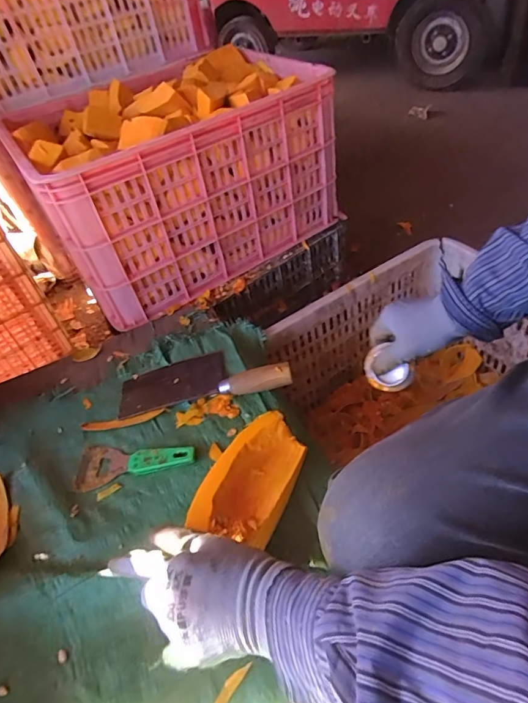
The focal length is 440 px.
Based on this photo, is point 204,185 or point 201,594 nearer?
point 201,594

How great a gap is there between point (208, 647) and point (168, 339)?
43.1 cm

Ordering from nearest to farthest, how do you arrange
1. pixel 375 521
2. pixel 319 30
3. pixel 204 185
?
1. pixel 375 521
2. pixel 204 185
3. pixel 319 30

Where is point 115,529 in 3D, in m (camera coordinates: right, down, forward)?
(-0.161, 0.192, 0.506)

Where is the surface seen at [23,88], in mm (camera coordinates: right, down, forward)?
(-427, -470, 750)

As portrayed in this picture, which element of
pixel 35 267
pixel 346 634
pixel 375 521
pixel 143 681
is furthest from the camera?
pixel 35 267

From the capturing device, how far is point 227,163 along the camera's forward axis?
2.170 feet

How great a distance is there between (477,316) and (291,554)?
454mm

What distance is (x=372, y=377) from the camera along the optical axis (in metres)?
0.578

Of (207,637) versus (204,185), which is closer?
(207,637)

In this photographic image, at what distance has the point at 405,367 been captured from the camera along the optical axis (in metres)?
0.561

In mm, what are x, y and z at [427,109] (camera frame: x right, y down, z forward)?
(744, -1107, 1853)

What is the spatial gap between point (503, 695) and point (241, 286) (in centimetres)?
68.0

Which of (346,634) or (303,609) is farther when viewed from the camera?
(303,609)

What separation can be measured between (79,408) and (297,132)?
553 millimetres

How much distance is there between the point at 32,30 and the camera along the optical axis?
71.6 cm

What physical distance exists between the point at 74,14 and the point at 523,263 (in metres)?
0.839

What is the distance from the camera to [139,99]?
2.324 ft

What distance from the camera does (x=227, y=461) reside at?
0.488 meters

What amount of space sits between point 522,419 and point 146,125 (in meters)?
0.576

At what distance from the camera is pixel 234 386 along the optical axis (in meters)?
0.594

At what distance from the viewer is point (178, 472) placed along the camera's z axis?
1.787 feet

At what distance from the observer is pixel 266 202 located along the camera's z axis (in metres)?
0.749
